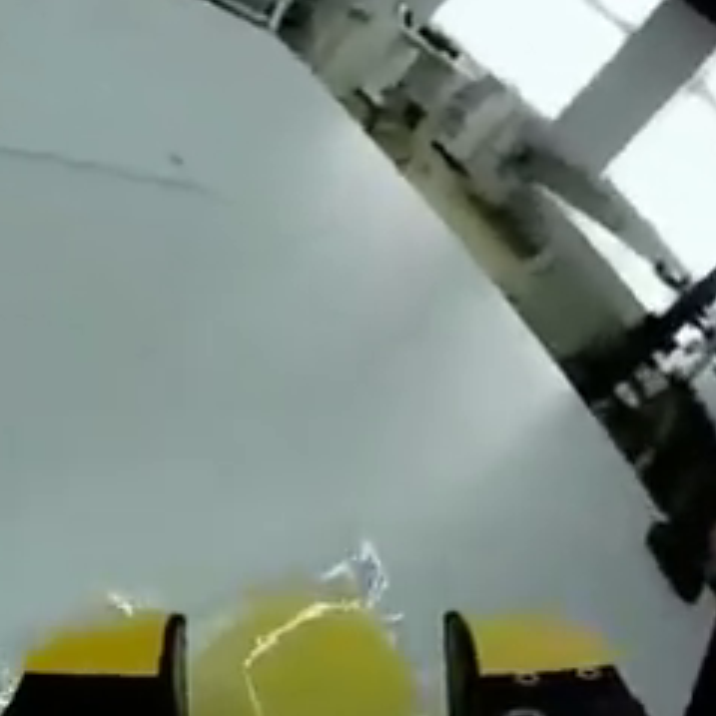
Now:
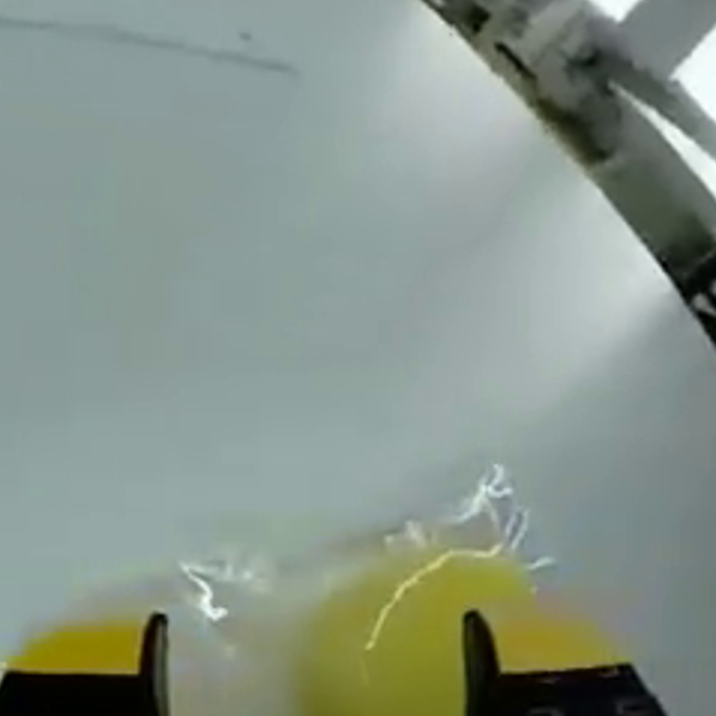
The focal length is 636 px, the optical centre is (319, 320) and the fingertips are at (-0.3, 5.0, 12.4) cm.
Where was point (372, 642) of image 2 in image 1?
[249, 681]
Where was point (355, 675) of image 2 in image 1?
[249, 708]
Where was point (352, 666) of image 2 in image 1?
[246, 700]
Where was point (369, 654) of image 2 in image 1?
[255, 691]
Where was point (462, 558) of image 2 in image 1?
[334, 609]
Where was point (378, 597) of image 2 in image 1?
[249, 640]
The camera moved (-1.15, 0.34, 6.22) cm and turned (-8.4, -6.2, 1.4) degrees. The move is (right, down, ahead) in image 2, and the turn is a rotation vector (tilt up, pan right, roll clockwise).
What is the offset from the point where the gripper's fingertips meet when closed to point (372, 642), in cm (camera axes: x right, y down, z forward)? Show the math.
In image 1: (249, 681)
Lens distortion: too large to triangulate
Estimated depth ~ 14.6 cm
Right of the camera ~ 1.4 cm
Down from the camera ~ 8.2 cm
Offset = (right, down, depth) - fingertips = (1.4, 8.2, 14.6) - (-0.3, 5.0, 12.4) = (1.7, 3.2, 2.2) cm
If I closed now, would that point be between the fingertips? no
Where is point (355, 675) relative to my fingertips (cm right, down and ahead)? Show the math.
In image 1: (249, 708)
Lens distortion: too large to triangulate
Estimated depth ~ 14.0 cm
Right of the camera ~ 0.9 cm
Down from the camera ~ 8.8 cm
Offset = (right, down, depth) - fingertips = (0.9, 8.8, 14.0) - (-0.3, 5.0, 12.4) = (1.2, 3.8, 1.6) cm
If I closed now, would that point be between the fingertips? no
